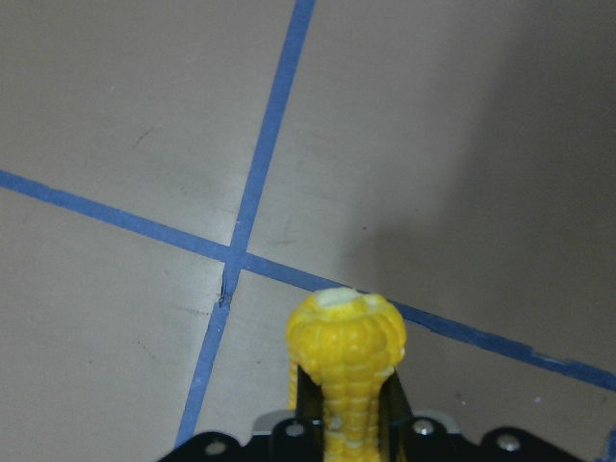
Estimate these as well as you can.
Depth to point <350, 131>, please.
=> 23.5 centimeters
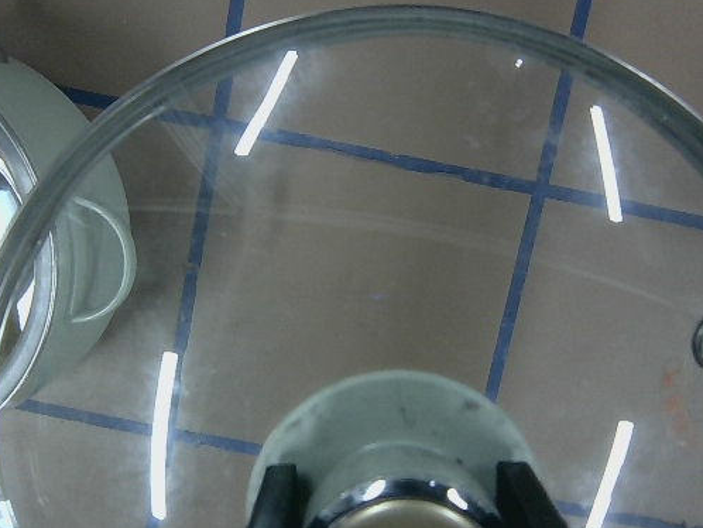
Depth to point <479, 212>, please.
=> 47.3 centimeters
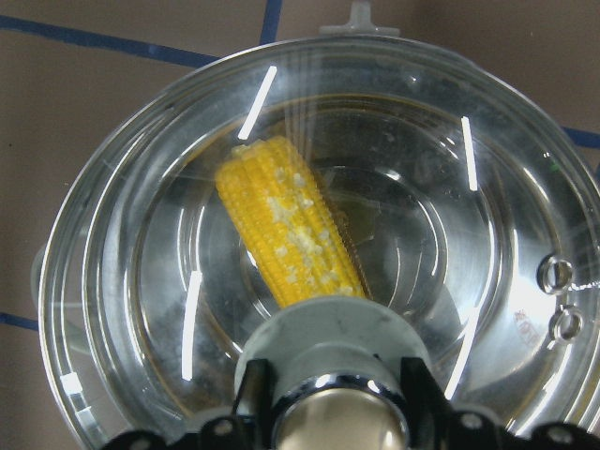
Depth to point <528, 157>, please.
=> 18.7 centimeters
